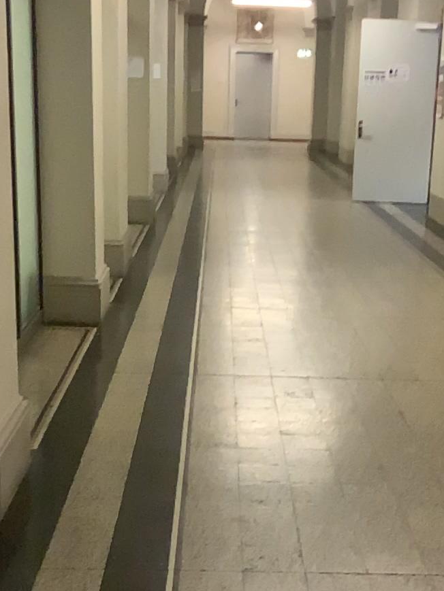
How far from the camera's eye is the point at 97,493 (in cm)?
396

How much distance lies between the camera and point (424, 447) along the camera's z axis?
4505 mm

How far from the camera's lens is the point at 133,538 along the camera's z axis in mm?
3593

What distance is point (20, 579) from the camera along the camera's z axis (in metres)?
3.30

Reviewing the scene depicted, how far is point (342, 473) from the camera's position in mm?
4217

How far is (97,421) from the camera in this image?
4.71m
